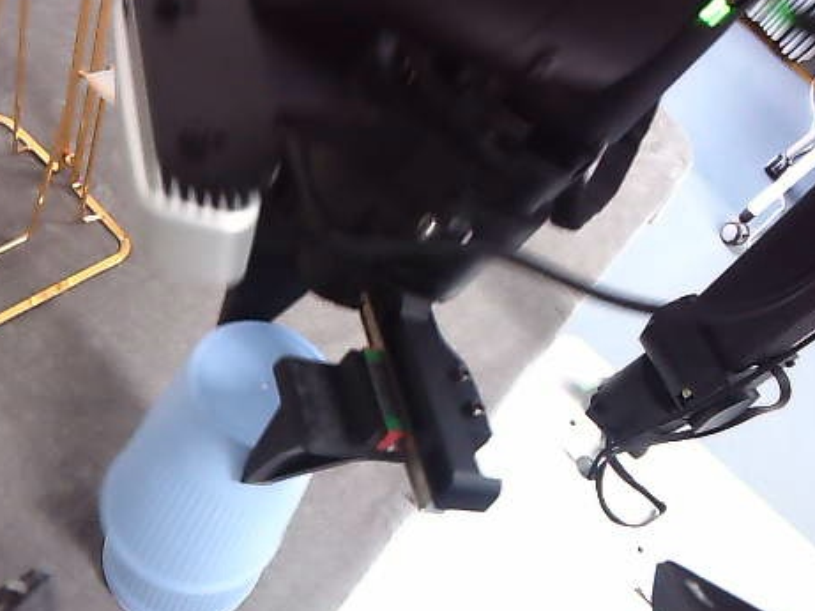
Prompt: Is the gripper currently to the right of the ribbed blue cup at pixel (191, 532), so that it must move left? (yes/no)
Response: Yes

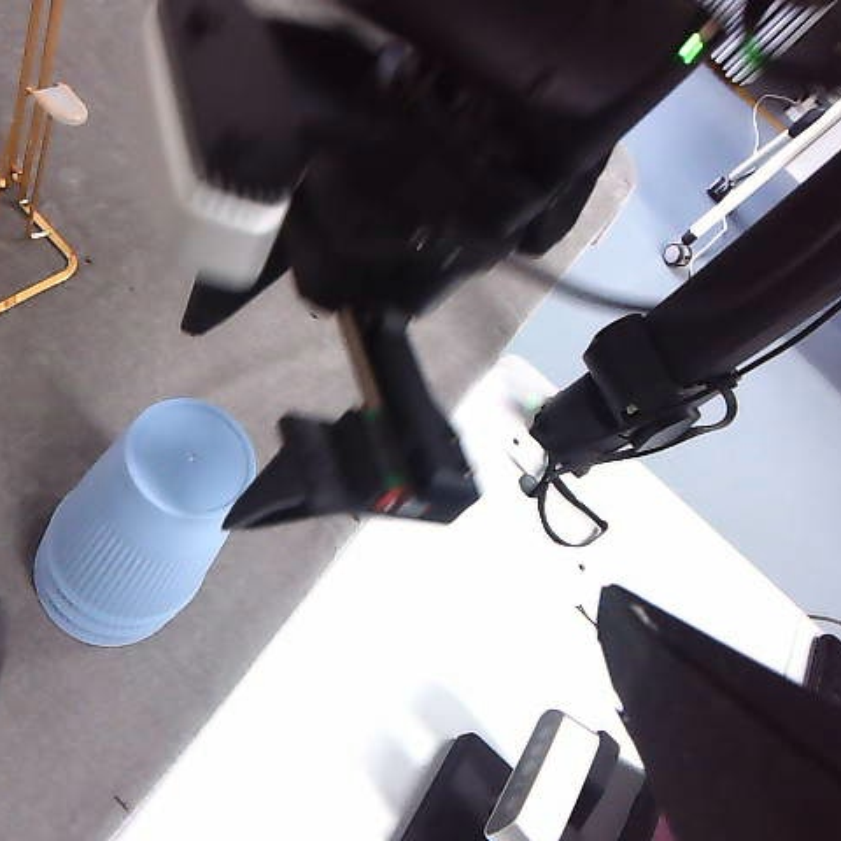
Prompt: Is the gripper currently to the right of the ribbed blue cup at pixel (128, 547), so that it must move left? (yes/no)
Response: Yes

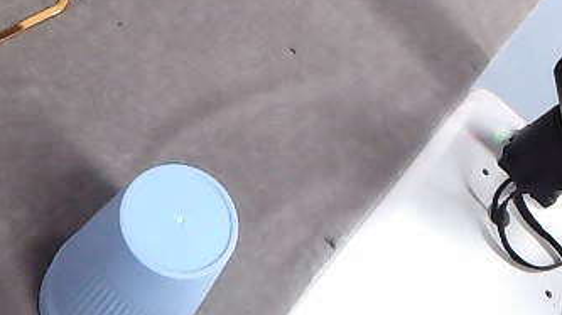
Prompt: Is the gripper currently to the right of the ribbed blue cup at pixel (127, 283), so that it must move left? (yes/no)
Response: Yes

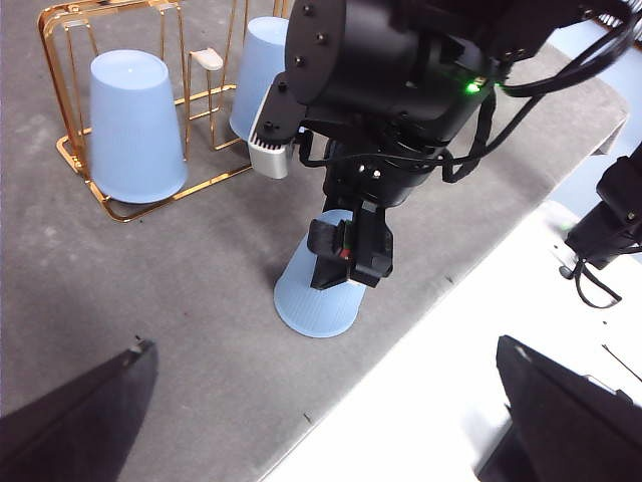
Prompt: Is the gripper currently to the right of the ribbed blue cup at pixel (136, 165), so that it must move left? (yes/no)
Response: Yes

